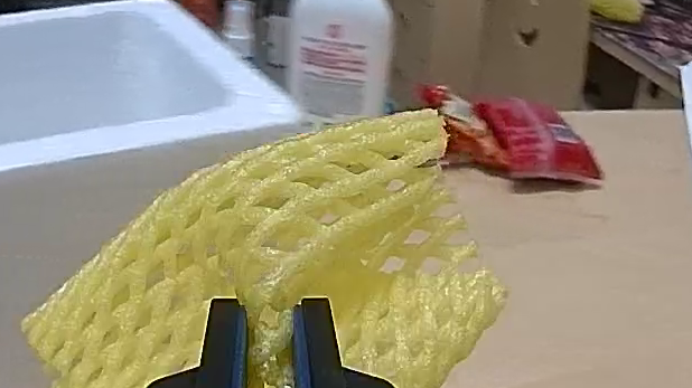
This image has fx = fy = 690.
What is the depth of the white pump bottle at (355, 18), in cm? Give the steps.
Actual size ≈ 7.7 cm
Endpoints: (290, 17), (392, 20)
Size in the image = √((392 − 290)² + (20 − 17)²) = 102 px
Depth = focal length × actual size ÷ size in the image = 690 × 7.7 ÷ 102 = 52.1 cm
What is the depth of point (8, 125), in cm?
35.7
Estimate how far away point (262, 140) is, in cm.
24.0
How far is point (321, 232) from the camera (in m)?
0.128
